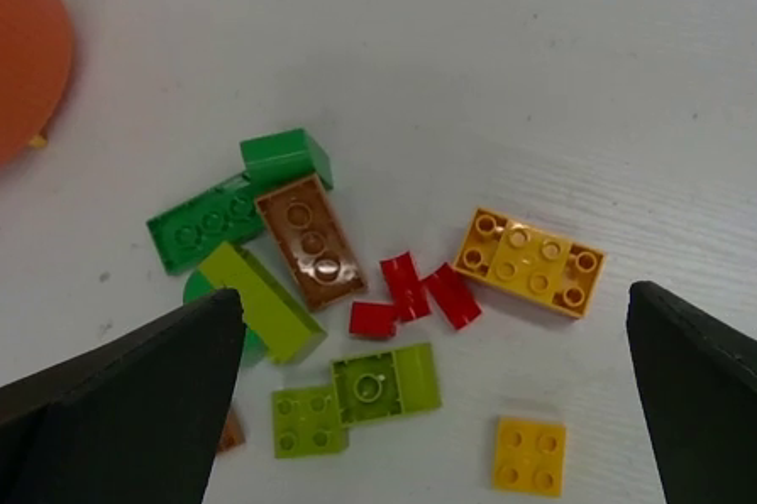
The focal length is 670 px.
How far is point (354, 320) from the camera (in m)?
0.326
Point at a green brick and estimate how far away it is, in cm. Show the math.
Location: (309, 428)
Endpoints: (305, 389), (311, 455)
Apparent span = sqrt((311 - 305)^2 + (455 - 389)^2) = 66 px
Physical span: about 3.0 cm
Depth = focal length * physical span / apparent span = 670 * 3.0 / 66 = 30.5 cm
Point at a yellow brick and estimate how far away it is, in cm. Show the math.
Location: (530, 449)
Endpoints: (526, 491), (533, 422)
Apparent span = sqrt((533 - 526)^2 + (491 - 422)^2) = 69 px
Physical span: about 3.1 cm
Depth = focal length * physical span / apparent span = 670 * 3.1 / 69 = 30.1 cm
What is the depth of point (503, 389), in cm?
33.0
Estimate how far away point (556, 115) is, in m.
0.356
